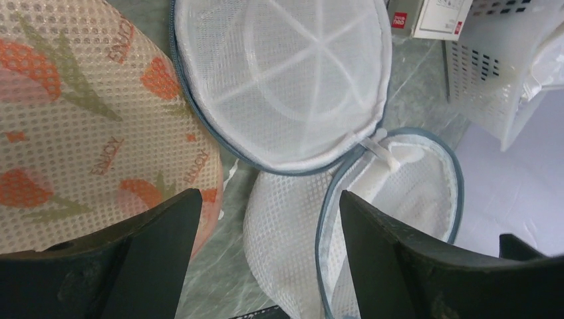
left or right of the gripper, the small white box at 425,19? Right, as far as I can tell.
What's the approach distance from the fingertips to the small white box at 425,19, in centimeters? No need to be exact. 18 cm more.
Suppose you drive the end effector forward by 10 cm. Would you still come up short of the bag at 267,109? Nope
